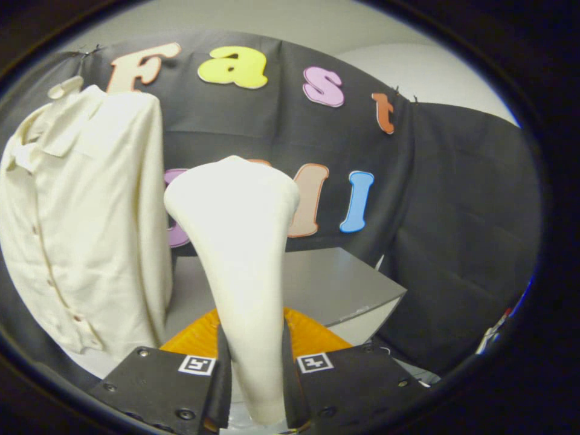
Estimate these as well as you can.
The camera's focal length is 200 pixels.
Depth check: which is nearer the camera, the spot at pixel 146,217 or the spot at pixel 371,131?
spot at pixel 146,217

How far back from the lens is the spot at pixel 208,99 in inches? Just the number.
17.9

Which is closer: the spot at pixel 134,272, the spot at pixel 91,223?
spot at pixel 91,223

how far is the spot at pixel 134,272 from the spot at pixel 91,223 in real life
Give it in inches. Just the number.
3.8

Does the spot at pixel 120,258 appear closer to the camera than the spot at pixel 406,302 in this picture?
yes

